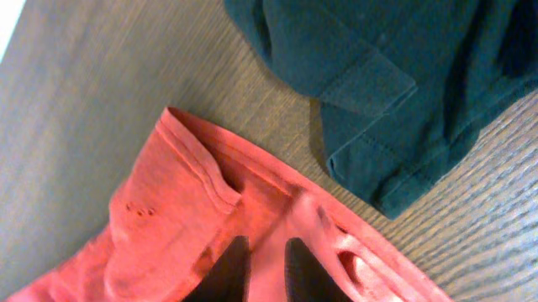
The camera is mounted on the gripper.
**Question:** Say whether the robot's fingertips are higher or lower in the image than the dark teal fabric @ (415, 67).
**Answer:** The robot's fingertips are lower in the image.

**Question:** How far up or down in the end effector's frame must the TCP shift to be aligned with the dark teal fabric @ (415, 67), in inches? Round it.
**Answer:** For the arm to point straight at the dark teal fabric @ (415, 67), its up/down shift in the gripper frame is 2 inches up.

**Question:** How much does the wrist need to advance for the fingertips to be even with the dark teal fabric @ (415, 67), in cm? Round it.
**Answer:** Close to 6 centimetres.

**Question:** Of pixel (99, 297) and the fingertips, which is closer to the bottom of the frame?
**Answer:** Pixel (99, 297) is nearer the bottom of the frame than the fingertips.

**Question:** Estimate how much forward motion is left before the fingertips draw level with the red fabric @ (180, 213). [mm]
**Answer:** I'd say 60 millimetres.

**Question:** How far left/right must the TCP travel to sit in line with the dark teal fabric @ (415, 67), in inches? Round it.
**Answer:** Looks like 3 inches to the right.

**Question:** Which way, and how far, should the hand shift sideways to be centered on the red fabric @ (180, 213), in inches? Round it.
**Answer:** Roughly 2 inches to the left for the red fabric @ (180, 213).

